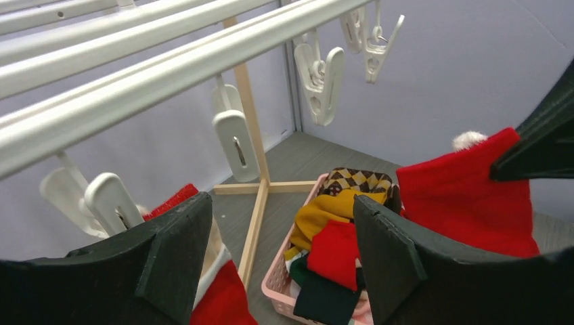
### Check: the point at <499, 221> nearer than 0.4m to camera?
yes

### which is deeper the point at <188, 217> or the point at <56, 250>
the point at <56, 250>

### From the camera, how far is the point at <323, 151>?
0.850m

